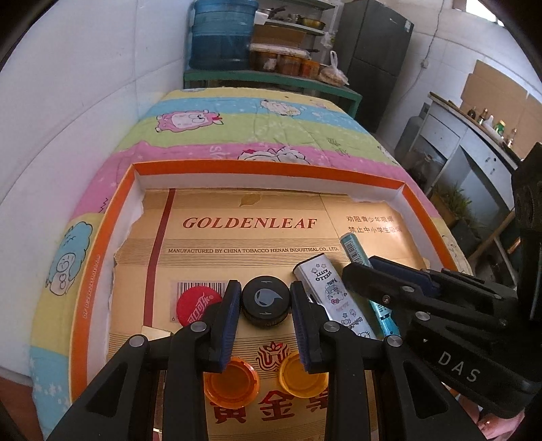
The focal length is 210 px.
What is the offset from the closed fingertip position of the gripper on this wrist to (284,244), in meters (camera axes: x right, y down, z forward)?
(0.014, -0.025, 0.031)

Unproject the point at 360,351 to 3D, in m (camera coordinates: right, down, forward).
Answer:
(0.034, 0.043, 0.062)

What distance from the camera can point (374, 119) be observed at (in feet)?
5.728

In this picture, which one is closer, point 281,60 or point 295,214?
point 295,214

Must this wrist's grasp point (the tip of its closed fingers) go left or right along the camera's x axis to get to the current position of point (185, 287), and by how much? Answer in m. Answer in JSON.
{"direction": "left", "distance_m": 0.052}

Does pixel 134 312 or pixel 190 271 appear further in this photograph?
pixel 190 271

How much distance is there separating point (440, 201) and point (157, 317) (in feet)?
4.605

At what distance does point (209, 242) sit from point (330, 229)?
0.345 feet

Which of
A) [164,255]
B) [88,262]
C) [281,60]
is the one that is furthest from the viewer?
[281,60]

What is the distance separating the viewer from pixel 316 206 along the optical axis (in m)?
0.198

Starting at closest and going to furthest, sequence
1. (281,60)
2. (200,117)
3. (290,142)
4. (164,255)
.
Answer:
(164,255)
(290,142)
(200,117)
(281,60)

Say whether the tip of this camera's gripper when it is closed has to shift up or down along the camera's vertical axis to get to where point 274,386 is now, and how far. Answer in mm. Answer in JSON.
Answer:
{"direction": "down", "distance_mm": 55}

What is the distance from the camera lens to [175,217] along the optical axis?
16.3 cm

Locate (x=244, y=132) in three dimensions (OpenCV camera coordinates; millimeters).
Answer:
(-33, -150, 288)

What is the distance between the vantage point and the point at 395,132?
169.2cm

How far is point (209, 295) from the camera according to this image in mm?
111

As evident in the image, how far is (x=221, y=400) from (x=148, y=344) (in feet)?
0.172

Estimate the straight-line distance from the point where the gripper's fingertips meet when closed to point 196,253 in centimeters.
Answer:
5.5

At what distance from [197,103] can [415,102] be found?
6.940 feet

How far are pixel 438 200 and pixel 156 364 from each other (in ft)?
4.649

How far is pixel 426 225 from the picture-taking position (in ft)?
0.597

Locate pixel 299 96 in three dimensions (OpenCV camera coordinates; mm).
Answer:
(96, -390, 507)

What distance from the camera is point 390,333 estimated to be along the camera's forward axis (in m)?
0.111

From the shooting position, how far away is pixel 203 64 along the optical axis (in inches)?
24.89

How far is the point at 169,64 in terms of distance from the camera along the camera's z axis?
42.1 cm

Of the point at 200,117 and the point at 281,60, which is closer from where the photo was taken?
the point at 200,117

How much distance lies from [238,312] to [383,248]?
148 millimetres
